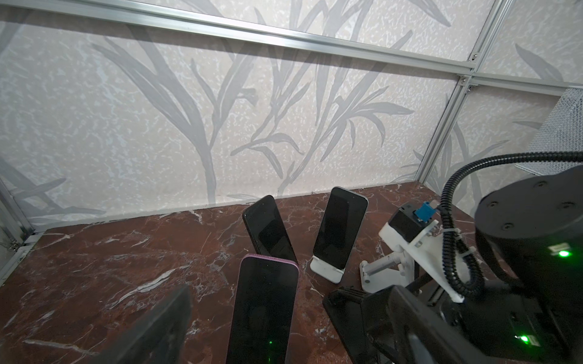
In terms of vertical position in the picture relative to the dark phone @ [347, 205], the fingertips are further down.
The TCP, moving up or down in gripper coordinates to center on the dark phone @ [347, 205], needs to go 124 mm down.
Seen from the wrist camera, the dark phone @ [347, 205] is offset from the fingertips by 107 mm to the right.
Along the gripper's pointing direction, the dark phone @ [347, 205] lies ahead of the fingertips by 260 mm.
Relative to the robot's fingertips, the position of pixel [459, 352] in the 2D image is lower.
